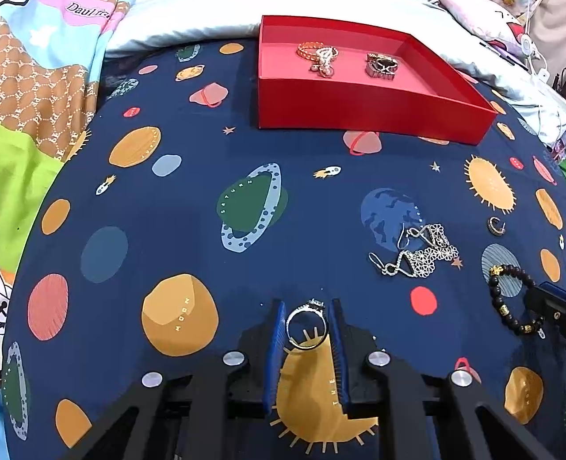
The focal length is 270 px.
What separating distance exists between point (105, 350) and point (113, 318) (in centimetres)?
2.1

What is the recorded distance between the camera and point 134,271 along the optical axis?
0.151 m

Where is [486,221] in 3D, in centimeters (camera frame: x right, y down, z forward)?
(17.3, -0.8, 18.6)

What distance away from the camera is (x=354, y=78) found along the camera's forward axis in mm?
289

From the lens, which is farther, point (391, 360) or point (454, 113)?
point (454, 113)

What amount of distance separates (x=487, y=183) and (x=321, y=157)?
0.170 m

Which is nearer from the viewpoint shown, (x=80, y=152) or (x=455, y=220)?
(x=455, y=220)

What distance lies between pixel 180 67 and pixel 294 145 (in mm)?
234

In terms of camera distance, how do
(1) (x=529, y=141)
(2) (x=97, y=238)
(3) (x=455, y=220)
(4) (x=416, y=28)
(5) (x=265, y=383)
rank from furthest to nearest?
(4) (x=416, y=28) → (1) (x=529, y=141) → (3) (x=455, y=220) → (2) (x=97, y=238) → (5) (x=265, y=383)

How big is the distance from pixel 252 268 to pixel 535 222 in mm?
280

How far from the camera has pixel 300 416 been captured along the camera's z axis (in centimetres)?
11.4

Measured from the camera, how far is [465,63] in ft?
1.168

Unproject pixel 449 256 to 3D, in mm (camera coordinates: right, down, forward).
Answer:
(117, 19, 166)

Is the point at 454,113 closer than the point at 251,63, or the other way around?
the point at 454,113

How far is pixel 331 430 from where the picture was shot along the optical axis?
110mm

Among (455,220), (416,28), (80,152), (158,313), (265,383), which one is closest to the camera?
(265,383)

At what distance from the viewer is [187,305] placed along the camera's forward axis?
0.469ft

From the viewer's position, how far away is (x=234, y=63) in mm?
304

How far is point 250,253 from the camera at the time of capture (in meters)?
0.163

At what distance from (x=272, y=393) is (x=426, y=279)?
130 millimetres

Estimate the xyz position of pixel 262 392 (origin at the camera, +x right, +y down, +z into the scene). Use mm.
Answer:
(-7, 47, 68)

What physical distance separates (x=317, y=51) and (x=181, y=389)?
0.375m

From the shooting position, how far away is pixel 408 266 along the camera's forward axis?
162 millimetres
